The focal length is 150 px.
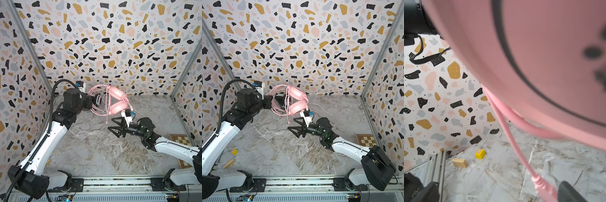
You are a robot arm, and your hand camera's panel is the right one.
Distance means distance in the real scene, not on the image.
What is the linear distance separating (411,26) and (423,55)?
1.465 ft

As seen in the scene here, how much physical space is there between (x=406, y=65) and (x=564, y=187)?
0.65 m

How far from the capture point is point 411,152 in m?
0.64

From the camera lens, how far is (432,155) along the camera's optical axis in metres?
0.67

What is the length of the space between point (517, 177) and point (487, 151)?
6.97 inches

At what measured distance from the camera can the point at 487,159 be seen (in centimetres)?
53.4

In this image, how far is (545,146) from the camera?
498 mm

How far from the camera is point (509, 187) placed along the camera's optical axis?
0.41m

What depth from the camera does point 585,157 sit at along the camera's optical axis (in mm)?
415

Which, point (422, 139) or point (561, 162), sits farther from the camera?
point (422, 139)

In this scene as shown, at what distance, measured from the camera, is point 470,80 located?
64.3cm

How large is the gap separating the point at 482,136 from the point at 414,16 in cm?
60.7

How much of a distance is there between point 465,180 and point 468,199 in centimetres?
7.3

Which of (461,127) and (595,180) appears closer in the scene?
(595,180)

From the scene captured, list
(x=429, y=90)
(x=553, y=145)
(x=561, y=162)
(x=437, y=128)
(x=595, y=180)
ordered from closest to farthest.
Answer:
(x=595, y=180), (x=561, y=162), (x=553, y=145), (x=429, y=90), (x=437, y=128)

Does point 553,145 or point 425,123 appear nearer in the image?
point 553,145

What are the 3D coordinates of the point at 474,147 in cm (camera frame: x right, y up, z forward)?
(-13.1, -18.6, 62.2)

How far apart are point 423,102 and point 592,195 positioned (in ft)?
2.08

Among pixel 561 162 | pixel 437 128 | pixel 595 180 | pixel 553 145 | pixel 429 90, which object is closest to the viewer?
pixel 595 180

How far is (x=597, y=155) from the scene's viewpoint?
407 mm

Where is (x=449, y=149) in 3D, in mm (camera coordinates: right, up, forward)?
(-267, -219, 687)

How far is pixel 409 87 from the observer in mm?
577

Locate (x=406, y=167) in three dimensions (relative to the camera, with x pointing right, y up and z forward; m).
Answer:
(-0.455, -0.285, 0.646)
